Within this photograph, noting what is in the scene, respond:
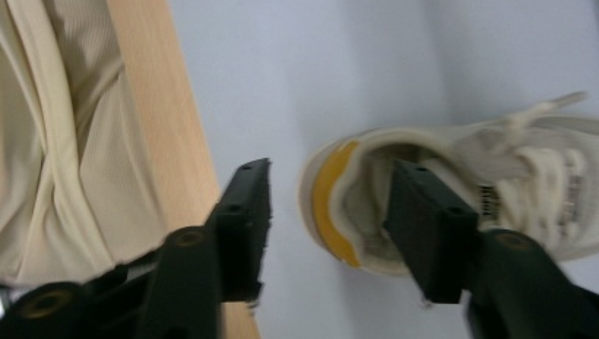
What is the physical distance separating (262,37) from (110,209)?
191 millimetres

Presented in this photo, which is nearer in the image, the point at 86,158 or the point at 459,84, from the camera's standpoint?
the point at 459,84

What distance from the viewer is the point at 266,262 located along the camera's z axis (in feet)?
0.595

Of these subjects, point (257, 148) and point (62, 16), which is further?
point (62, 16)

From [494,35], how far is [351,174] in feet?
0.390

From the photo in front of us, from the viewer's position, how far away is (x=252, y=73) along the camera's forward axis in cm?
17.4

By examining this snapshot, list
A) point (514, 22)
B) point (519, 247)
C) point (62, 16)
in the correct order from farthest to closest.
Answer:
1. point (62, 16)
2. point (514, 22)
3. point (519, 247)

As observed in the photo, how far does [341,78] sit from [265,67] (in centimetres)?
4.2

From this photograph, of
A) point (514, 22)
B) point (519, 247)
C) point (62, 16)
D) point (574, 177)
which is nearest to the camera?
point (519, 247)

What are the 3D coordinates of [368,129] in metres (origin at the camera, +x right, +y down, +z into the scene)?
(0.038, -0.022, 0.174)

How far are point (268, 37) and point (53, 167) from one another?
0.650 ft

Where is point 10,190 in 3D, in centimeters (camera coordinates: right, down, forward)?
(-22.0, 1.6, 24.0)

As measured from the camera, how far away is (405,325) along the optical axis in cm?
18.1

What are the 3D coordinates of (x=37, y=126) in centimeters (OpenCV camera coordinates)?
(-19.8, -3.3, 23.8)

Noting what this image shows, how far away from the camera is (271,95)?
0.175 m

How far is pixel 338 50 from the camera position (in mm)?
172

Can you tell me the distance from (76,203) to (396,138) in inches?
10.19

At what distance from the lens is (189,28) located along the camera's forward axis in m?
0.174

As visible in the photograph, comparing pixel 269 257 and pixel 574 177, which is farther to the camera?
pixel 269 257

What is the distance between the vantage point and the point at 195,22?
174 millimetres

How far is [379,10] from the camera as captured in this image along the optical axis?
0.169 metres

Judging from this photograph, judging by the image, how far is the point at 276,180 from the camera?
17.8 cm

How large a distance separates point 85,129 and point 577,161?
304 millimetres
